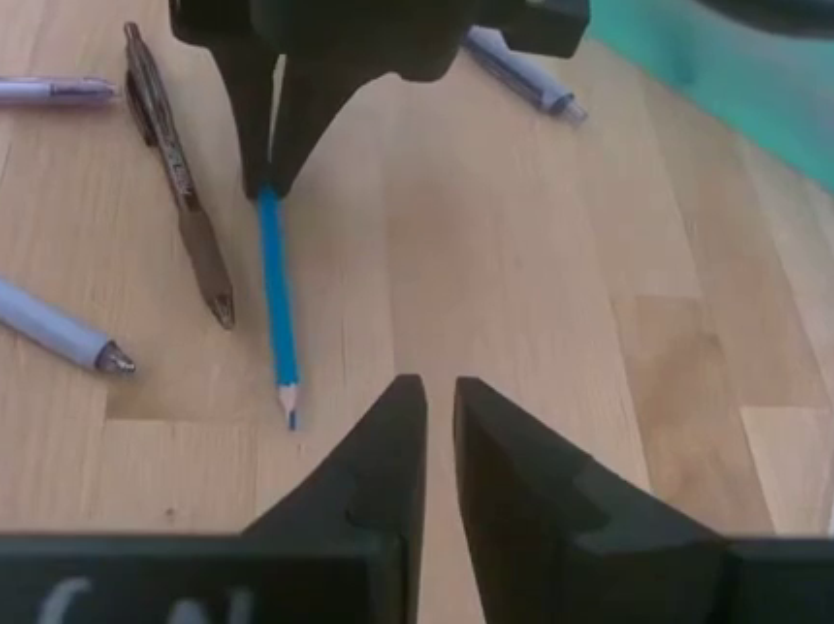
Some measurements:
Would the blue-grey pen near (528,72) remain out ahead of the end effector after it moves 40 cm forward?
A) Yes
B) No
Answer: B)
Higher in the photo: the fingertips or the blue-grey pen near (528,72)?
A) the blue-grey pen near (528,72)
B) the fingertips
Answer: A)
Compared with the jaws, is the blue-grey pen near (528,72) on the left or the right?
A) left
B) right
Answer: B)
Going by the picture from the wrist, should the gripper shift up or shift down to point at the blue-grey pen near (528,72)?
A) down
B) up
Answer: B)
